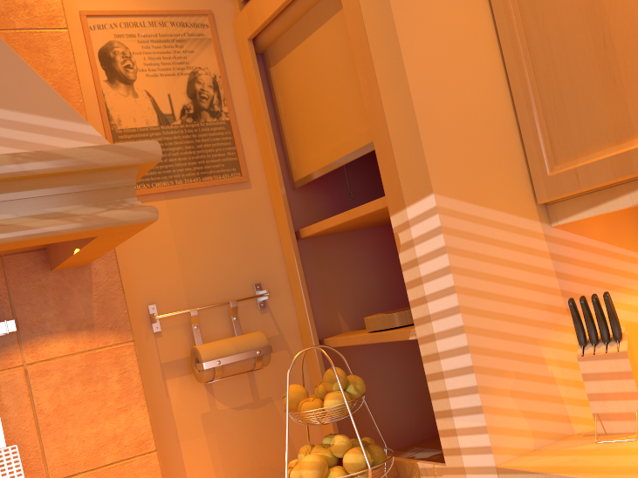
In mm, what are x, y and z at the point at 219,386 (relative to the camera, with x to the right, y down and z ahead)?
(-260, 386, 2008)

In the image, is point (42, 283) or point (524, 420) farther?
point (42, 283)

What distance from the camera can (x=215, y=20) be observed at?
7.18 feet

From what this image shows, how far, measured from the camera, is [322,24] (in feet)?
6.37

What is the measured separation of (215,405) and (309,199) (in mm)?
644

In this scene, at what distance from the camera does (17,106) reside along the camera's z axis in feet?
4.27

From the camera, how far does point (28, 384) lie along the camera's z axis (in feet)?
5.40

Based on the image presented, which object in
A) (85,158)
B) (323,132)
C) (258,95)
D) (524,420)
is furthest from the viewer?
(258,95)

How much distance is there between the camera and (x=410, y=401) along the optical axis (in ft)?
7.50

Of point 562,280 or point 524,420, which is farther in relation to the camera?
point 562,280

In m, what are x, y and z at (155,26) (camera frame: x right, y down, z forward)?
(-0.44, -0.57, 2.10)

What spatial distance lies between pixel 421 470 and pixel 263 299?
2.11 feet

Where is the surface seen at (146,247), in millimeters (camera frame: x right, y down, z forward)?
(-441, 21, 1978)

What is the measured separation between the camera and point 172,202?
2.03 metres

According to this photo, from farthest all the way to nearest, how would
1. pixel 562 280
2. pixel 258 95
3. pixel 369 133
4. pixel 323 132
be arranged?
pixel 258 95 > pixel 323 132 > pixel 369 133 > pixel 562 280

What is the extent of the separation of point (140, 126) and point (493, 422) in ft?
3.80

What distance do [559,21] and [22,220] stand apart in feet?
3.60

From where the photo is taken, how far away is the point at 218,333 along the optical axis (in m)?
2.03

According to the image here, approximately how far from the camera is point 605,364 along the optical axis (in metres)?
1.55

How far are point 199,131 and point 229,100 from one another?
0.13m

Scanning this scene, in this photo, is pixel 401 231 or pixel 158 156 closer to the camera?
pixel 158 156

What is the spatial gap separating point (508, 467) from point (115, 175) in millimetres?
920

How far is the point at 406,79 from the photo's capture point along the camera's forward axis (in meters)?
1.58
